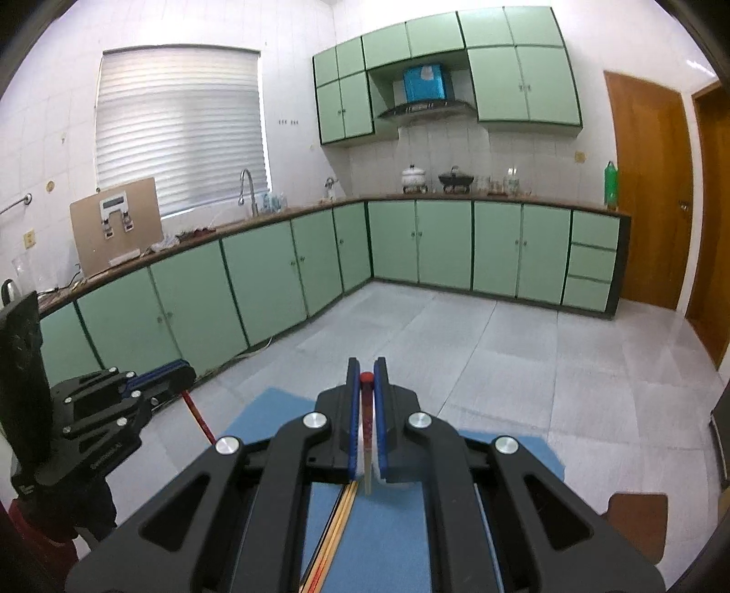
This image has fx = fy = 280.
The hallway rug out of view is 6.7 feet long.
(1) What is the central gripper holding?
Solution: a thin red-tipped stick
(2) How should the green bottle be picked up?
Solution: Grip it gently around its body and keep it upright.
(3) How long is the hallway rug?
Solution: 6.7 feet
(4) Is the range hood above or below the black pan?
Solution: above
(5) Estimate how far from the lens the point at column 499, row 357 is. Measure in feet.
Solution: Around 4.5 ft.
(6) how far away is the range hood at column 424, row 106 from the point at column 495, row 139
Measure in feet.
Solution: Around 2.2 ft.
